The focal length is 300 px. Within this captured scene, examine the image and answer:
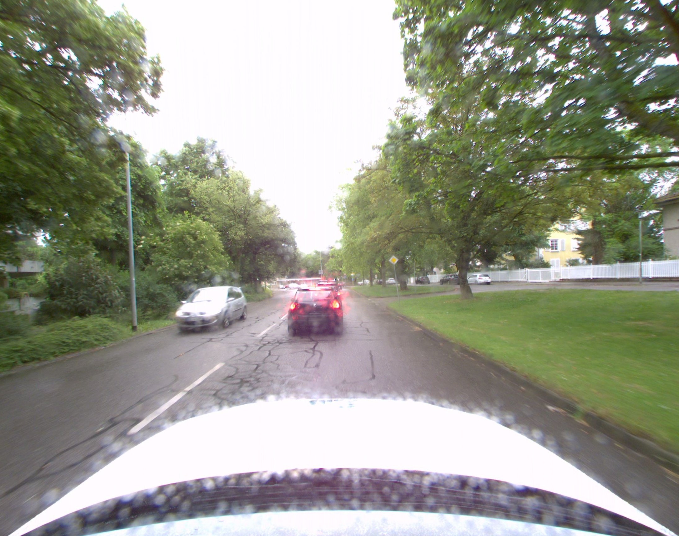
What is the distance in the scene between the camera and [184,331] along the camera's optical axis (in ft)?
36.0

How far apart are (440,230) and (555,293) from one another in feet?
22.9

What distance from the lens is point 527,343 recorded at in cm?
650

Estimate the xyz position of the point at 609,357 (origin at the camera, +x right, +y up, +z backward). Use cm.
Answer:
(442, -146, -505)

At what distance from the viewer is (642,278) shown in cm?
2443

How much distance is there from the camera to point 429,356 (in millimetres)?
6516

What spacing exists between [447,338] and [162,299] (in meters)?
13.7

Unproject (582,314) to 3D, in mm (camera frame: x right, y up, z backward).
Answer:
(7224, -1397, -9232)

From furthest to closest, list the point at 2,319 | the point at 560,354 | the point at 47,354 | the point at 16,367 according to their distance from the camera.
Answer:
the point at 2,319 > the point at 47,354 > the point at 16,367 > the point at 560,354

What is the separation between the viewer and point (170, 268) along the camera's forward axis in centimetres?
1625

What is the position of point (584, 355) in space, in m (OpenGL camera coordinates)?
(4.17, -1.49, -5.25)

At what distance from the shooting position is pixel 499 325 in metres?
8.92

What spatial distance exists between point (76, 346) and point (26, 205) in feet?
19.8

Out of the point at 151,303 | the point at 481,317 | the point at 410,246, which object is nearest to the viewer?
the point at 481,317

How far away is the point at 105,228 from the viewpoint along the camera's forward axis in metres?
8.99

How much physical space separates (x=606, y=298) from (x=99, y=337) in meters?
18.5

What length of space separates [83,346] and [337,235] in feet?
169

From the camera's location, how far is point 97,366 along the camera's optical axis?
6.08m

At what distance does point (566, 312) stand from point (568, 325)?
269 centimetres

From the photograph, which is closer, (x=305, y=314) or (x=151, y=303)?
(x=305, y=314)

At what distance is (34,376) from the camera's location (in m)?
5.55

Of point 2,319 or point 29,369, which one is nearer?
point 29,369

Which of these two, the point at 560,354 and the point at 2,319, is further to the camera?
the point at 2,319
